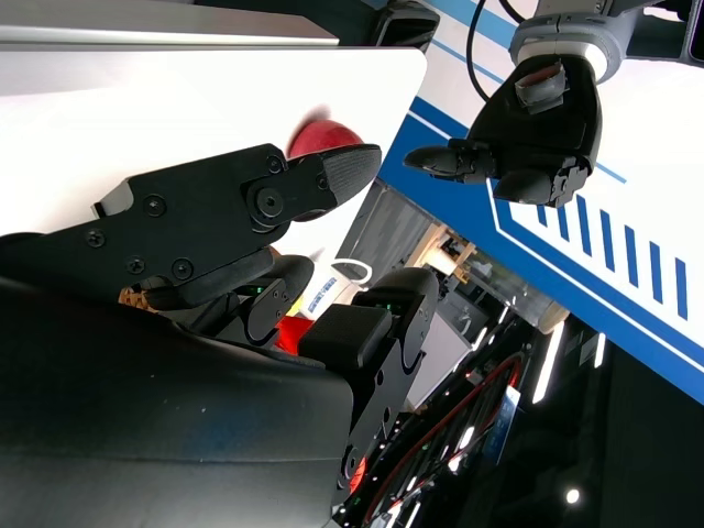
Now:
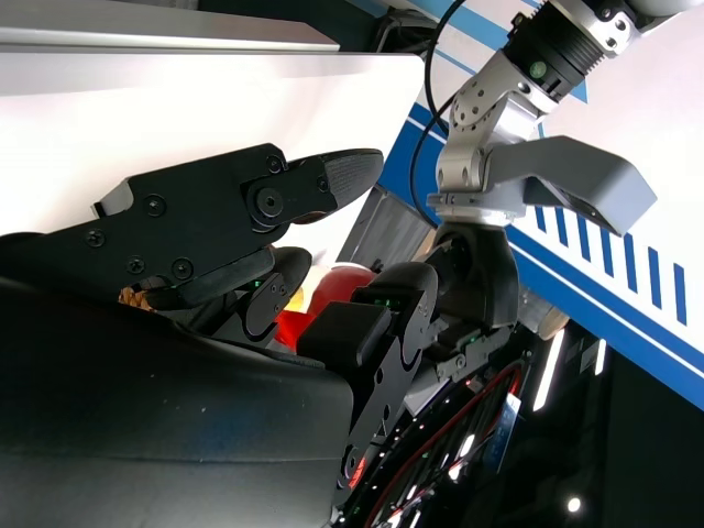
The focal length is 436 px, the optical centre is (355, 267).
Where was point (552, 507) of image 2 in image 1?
[552, 498]
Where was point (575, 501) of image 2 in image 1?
[574, 492]
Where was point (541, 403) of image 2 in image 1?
[541, 395]
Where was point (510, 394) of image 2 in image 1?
[510, 386]
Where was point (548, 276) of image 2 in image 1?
[548, 270]
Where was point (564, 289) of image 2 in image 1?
[565, 283]
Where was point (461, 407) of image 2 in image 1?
[461, 399]
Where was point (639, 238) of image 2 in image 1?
[640, 232]
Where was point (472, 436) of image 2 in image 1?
[472, 428]
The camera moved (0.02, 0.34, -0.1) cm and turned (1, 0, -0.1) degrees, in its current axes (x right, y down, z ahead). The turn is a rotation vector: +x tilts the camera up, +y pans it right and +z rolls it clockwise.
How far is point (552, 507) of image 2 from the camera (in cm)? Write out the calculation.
Same point in image 1: (552, 498)
Lens distortion: small
Corrected for the turn = (552, 498) rotated by (-1, 0, 0.1) degrees = (553, 508)
Parallax in x = 553 - 552 = 1 px, too small to triangulate
Depth by eye ~ 296.5 cm
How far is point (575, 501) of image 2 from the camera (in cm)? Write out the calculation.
Same point in image 1: (574, 492)
Lens distortion: small
Corrected for the turn = (574, 492) rotated by (-1, 0, 0.1) degrees = (576, 502)
Parallax in x = 576 - 575 = 1 px, too small to triangulate
Depth by eye ~ 286.2 cm
